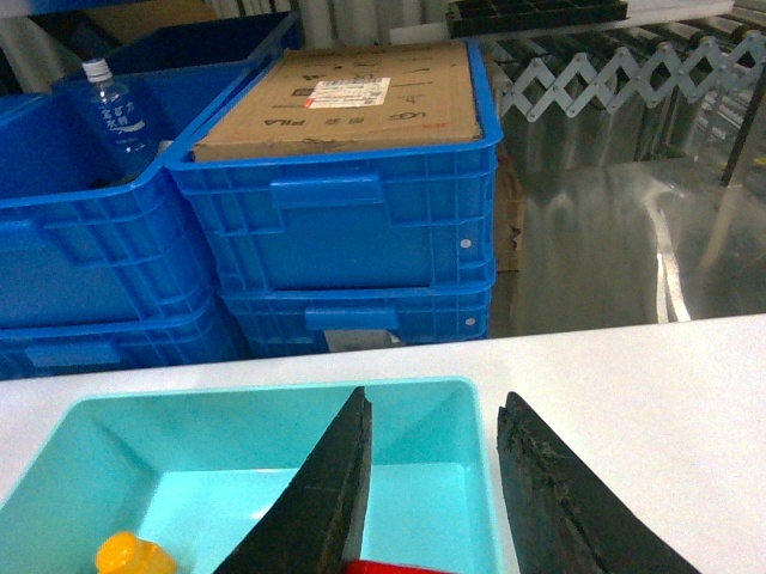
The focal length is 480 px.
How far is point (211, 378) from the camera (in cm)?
51.7
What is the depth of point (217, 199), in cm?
46.6
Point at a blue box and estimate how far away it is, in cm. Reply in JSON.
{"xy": [381, 218], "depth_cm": 46.6}
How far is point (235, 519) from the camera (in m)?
0.39
